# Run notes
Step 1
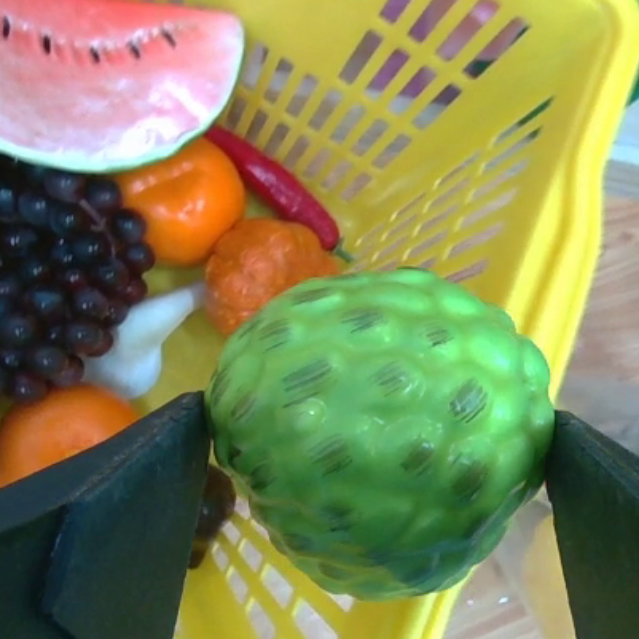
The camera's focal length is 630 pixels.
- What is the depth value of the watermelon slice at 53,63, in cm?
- about 26.8 cm
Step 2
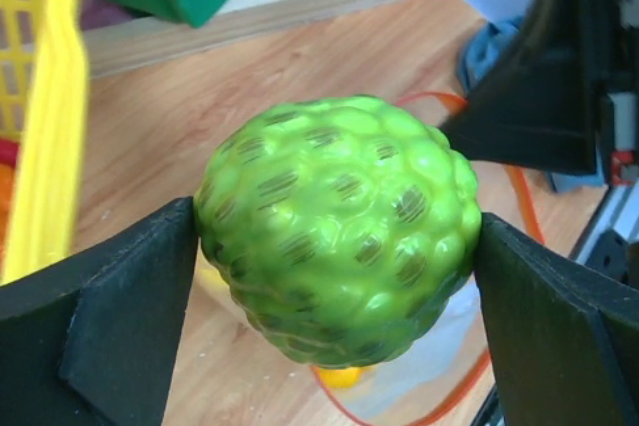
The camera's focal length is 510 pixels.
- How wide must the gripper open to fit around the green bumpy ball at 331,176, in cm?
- about 7.1 cm
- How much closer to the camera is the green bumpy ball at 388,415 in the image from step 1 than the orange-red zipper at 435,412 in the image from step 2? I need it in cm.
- 32.6 cm
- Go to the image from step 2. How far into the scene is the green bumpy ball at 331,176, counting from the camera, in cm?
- about 11.7 cm
